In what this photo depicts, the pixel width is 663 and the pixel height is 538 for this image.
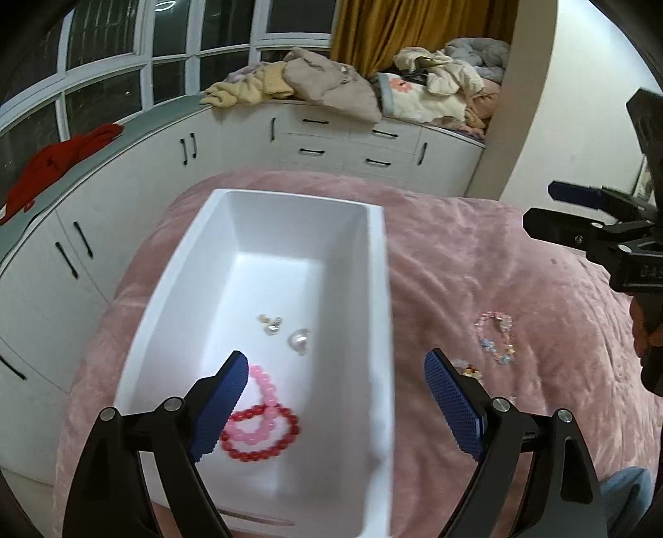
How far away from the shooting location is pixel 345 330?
0.27 meters

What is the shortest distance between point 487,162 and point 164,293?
4.713ft

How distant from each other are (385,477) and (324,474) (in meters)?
0.10

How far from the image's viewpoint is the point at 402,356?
0.27m

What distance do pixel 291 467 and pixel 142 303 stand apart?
26.1 centimetres

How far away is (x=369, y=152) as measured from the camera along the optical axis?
119.7cm

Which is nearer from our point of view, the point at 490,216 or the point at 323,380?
the point at 323,380

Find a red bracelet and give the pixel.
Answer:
[260,435]

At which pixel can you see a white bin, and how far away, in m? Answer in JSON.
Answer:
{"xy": [379, 290], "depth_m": 0.193}

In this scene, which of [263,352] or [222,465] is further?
[263,352]

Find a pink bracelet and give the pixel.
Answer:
[259,407]

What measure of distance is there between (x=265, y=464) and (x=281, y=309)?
0.17 m

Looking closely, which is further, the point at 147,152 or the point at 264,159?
the point at 264,159

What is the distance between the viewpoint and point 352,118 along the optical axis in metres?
1.06

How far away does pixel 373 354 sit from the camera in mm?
162

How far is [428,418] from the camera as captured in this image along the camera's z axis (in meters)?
0.22

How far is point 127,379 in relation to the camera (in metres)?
0.12

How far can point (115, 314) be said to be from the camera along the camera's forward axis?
242mm

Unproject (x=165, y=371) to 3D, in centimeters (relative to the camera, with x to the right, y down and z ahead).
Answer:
(-13.4, 6.9, 16.2)

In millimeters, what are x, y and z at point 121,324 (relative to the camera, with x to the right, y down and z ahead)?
(-266, 48, 234)
